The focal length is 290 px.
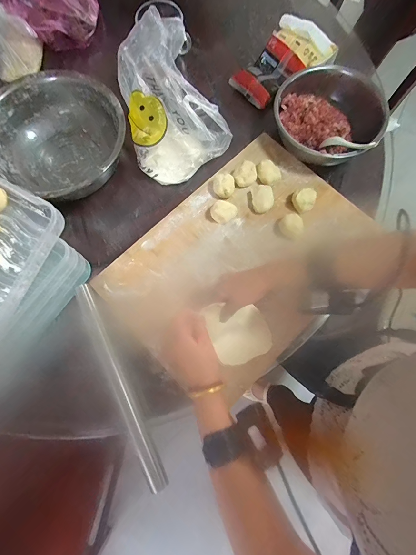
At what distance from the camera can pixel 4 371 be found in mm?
489

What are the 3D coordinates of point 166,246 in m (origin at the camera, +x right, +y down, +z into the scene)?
(-0.082, -0.062, 0.584)

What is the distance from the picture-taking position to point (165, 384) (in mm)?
527

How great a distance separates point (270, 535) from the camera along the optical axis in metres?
0.30

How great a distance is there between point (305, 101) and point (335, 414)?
62.6 centimetres

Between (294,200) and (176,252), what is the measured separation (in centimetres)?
26.4

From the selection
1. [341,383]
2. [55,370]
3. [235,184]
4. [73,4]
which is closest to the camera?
[341,383]

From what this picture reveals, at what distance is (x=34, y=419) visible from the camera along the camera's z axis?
1.667 ft

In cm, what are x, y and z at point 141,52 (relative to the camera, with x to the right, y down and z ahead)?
(-13.0, -44.1, 57.2)

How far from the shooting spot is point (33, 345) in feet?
1.71

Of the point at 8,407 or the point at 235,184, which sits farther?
the point at 235,184

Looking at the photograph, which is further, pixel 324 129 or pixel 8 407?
pixel 324 129

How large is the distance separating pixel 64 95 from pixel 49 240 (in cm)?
38.4

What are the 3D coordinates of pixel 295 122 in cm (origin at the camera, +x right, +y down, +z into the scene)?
(19.4, -34.4, 64.5)

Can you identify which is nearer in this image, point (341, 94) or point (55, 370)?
point (55, 370)

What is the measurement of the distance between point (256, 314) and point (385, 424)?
24.8 cm

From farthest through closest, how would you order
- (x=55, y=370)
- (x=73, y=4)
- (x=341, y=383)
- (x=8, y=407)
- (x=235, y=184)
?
(x=73, y=4) → (x=235, y=184) → (x=55, y=370) → (x=8, y=407) → (x=341, y=383)

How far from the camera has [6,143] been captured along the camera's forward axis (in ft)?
2.03

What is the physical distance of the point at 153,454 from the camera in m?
0.49

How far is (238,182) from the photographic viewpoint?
605 mm

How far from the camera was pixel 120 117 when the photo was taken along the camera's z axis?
581 mm

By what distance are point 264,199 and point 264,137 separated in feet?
0.53

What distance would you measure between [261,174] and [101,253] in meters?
0.37
